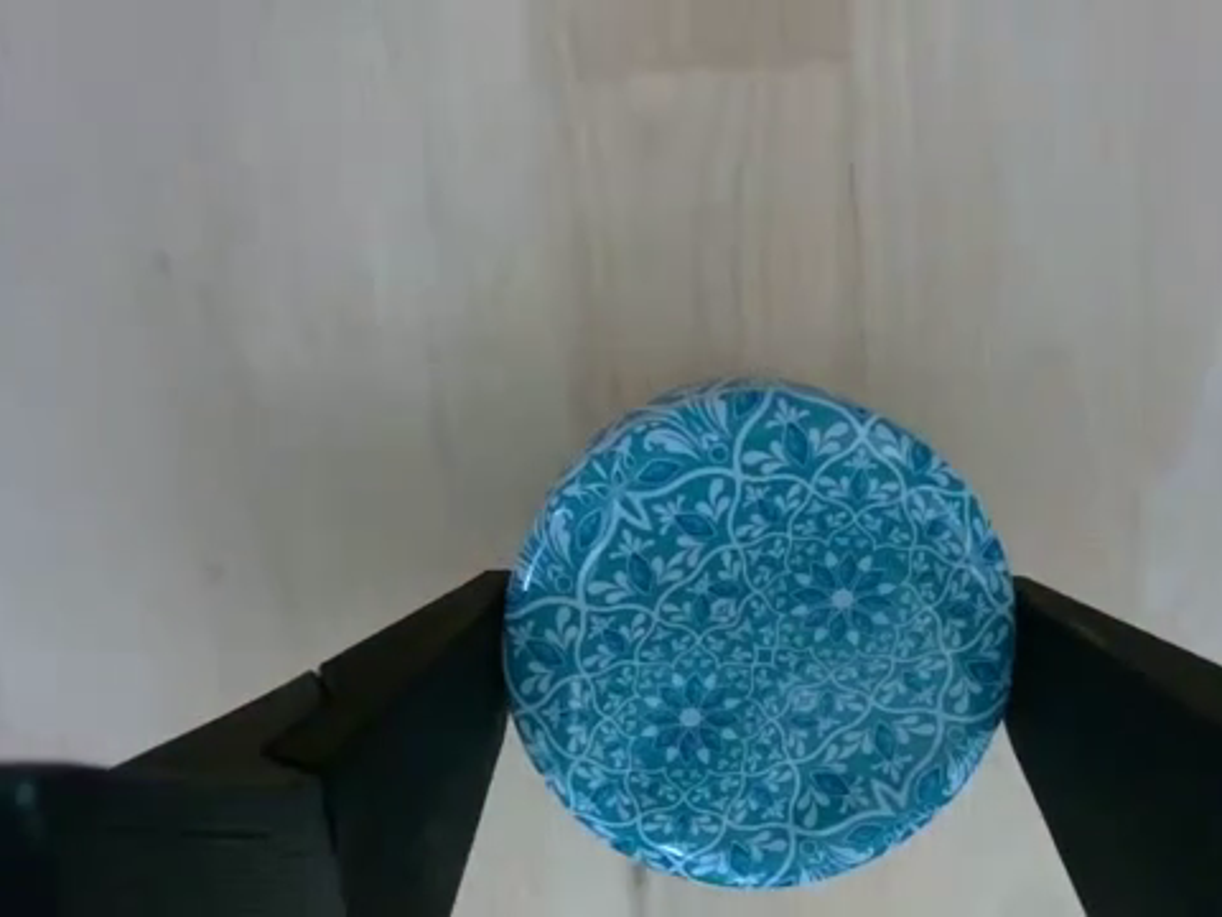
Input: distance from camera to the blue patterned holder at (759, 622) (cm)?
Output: 9.4
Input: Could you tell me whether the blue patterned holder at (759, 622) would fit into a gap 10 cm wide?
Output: Yes.
